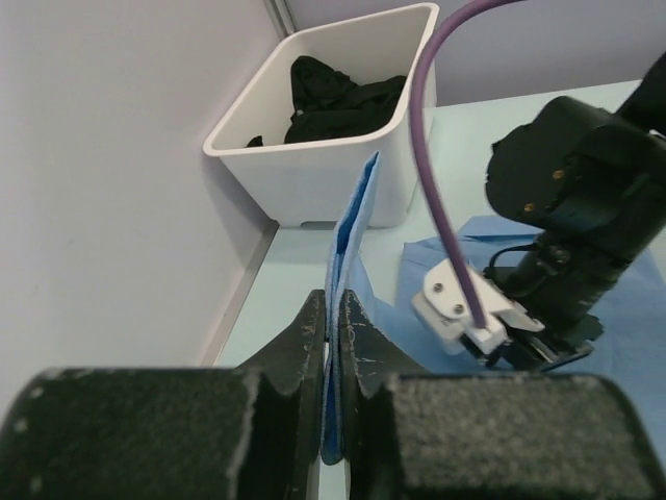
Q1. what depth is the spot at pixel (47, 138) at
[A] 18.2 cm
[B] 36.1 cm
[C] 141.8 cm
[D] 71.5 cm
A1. [B]

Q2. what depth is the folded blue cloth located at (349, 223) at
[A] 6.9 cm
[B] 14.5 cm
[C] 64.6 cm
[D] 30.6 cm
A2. [B]

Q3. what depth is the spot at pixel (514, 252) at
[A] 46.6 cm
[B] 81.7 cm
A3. [A]

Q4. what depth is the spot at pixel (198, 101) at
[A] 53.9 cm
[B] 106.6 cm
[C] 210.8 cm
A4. [A]

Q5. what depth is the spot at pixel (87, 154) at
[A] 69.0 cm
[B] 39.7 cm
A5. [B]

